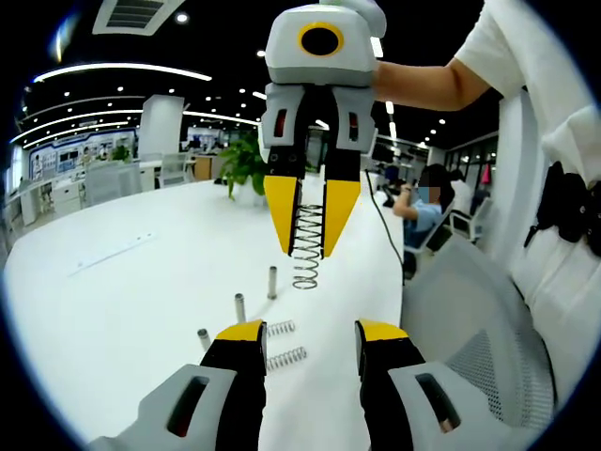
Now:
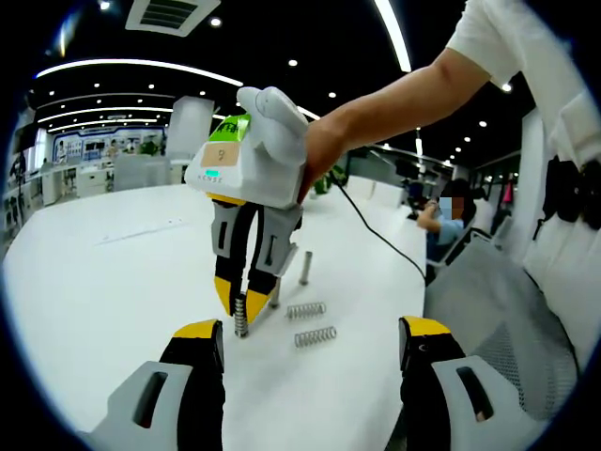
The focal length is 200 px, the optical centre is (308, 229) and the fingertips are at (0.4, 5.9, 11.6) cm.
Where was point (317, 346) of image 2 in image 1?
[286, 369]
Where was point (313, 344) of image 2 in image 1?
[282, 367]
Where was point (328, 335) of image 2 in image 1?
[297, 357]
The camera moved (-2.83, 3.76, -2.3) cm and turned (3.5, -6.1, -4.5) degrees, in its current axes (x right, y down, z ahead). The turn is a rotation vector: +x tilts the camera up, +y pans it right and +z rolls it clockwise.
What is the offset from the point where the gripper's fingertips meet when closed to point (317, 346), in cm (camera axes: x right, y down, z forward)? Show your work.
Same point in image 1: (286, 369)
Lens distortion: too large to triangulate
Estimated depth ≈ 21.1 cm
Right of the camera ≈ 1.0 cm
Down from the camera ≈ 14.2 cm
Offset = (right, down, depth) - fingertips = (1.0, 14.2, 21.1) - (0.4, 5.9, 11.6) = (0.6, 8.3, 9.5) cm
Between the fingers? no
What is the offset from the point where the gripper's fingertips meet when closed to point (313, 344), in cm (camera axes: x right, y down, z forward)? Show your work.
Same point in image 1: (282, 367)
Lens distortion: too large to triangulate
Estimated depth ≈ 21.3 cm
Right of the camera ≈ 0.6 cm
Down from the camera ≈ 14.0 cm
Offset = (right, down, depth) - fingertips = (0.6, 14.0, 21.3) - (0.4, 5.9, 11.6) = (0.2, 8.1, 9.7) cm
Between the fingers? no
